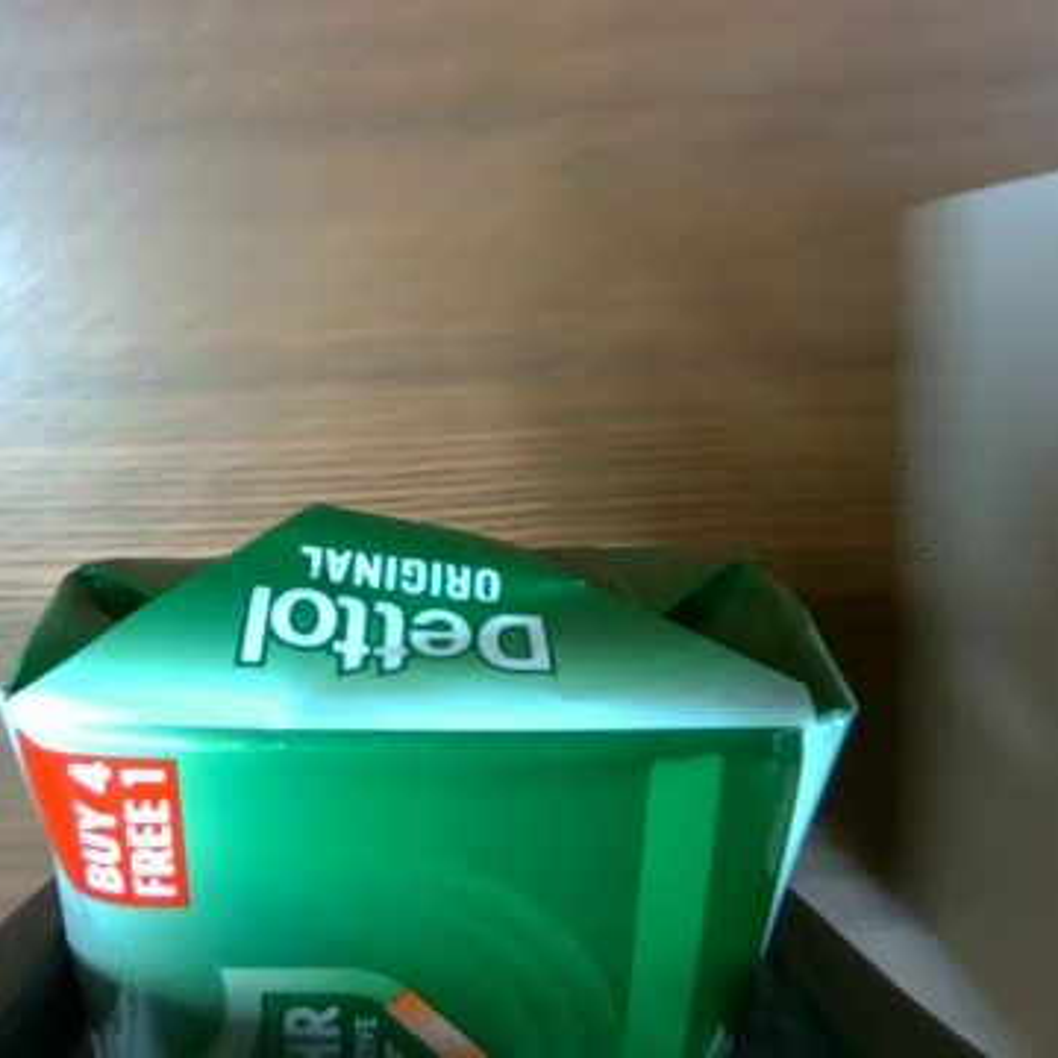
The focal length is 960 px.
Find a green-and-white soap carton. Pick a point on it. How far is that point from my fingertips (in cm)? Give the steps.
Where the fingertips would meet: at (410, 868), depth ≈ 9.5 cm
Green-and-white soap carton: at (430, 765), depth ≈ 6.0 cm
Ahead = object depth - fingertip depth = 6.0 - 9.5 = -3.5 cm
Right of the fingertips ≈ 0.2 cm
Down from the fingertips ≈ -1.9 cm
Straight-line distance = √(ahead² + right² + down²) = √((-3.5)² + 0.2² + (-1.9)²) = 4.0 cm
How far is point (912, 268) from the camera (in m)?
0.21
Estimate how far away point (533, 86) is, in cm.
19.6
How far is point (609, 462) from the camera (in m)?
0.21
